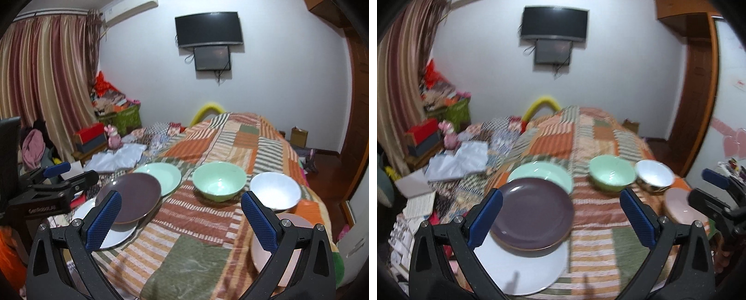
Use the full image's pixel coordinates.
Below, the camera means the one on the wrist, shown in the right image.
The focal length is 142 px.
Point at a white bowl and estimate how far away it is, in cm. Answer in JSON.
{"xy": [654, 175], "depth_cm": 42.5}
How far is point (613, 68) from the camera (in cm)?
146.3
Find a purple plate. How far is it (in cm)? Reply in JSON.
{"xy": [534, 213], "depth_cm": 28.3}
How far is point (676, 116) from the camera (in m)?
1.754
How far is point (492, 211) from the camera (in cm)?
8.7
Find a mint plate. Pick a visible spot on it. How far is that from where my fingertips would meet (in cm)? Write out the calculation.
Where the fingertips would meet: pixel (561, 186), depth ≈ 13.1 cm
Mint plate: pixel (543, 172), depth ≈ 44.1 cm
Ahead = object depth - fingertip depth = 44.1 - 13.1 = 31.0 cm
Right of the fingertips ≈ -5.8 cm
Down from the fingertips ≈ 3.9 cm
Distance = sqrt(ahead^2 + right^2 + down^2) = sqrt(31.0^2 + (-5.8)^2 + 3.9^2) = 31.8 cm
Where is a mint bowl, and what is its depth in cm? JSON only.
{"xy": [611, 173], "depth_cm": 44.0}
